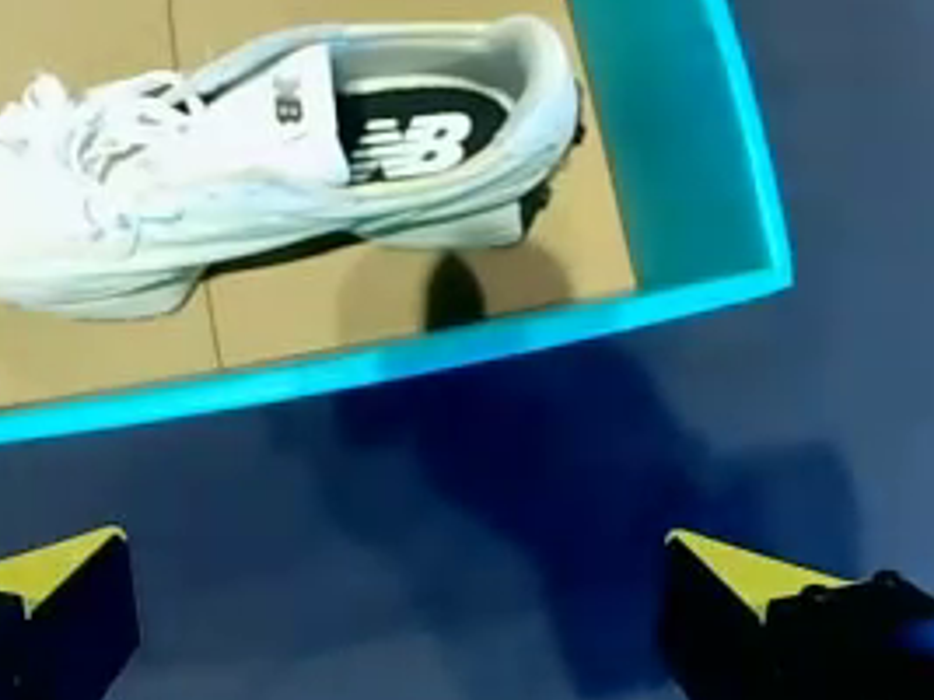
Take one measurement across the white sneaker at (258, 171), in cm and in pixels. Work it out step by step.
Actual size ≈ 7.5 cm
Endpoints: (236, 55), (274, 251)
Size in the image = √((274 − 236)² + (251 − 55)²) = 200 px
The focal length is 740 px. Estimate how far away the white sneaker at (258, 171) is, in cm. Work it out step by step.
Distance = focal length × actual size ÷ size in the image = 740 × 7.5 ÷ 200 = 27.8 cm
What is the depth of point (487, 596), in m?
0.35
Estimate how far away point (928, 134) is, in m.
0.38
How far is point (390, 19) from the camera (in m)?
0.37
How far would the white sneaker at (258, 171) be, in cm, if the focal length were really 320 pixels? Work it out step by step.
Distance = focal length × actual size ÷ size in the image = 320 × 7.5 ÷ 200 = 12.0 cm
